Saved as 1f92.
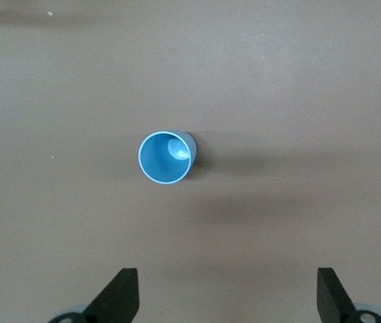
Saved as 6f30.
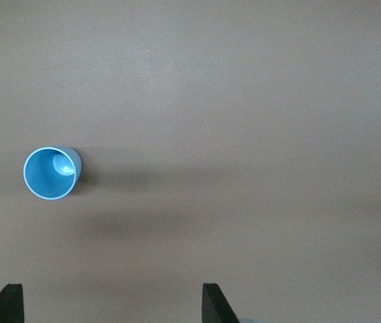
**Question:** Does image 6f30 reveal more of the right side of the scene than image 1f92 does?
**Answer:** yes

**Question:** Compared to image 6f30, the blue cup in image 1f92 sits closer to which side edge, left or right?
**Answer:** right

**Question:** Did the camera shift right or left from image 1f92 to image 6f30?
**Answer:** right

